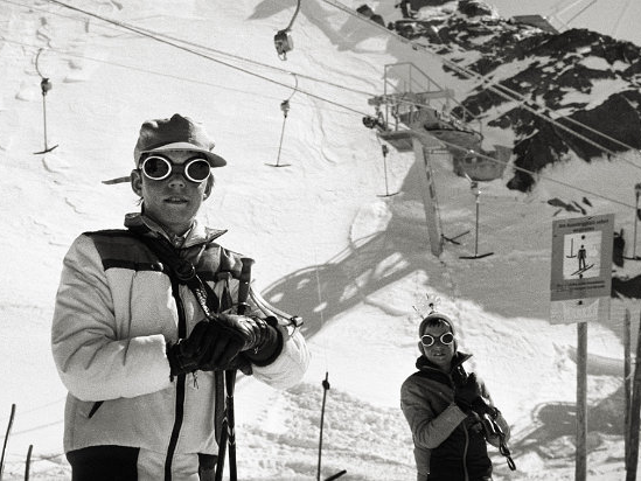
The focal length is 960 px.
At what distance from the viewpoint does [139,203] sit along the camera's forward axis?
103 inches

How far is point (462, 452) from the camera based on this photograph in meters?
4.03

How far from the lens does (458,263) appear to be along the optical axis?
2091 cm

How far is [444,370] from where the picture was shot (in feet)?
13.9

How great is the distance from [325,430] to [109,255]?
10858 mm

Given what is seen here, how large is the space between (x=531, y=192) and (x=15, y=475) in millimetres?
17569

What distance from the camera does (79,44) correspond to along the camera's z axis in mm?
26819

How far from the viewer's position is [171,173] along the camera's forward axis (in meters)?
2.32

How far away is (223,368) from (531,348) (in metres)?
15.5

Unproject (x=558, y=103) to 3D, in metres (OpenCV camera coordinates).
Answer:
(6.43, -3.71, 26.09)

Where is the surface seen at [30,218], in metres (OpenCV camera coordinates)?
(-5.63, -0.42, 18.72)

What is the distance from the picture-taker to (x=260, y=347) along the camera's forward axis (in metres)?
2.21

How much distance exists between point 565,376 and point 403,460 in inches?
202

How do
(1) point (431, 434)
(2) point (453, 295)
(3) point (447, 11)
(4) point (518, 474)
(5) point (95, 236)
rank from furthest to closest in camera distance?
(3) point (447, 11) → (2) point (453, 295) → (4) point (518, 474) → (1) point (431, 434) → (5) point (95, 236)

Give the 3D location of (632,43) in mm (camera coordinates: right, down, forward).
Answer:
(7881, -4973, 24423)

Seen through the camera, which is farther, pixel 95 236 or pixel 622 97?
pixel 622 97

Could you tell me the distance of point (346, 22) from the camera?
32.3m

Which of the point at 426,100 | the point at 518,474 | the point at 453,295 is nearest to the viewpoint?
the point at 518,474

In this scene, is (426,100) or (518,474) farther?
(426,100)

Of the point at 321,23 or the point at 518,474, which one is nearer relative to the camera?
the point at 518,474

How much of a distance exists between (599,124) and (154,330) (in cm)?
2479

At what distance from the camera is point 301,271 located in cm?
1928

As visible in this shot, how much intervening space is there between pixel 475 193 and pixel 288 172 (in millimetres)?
5193
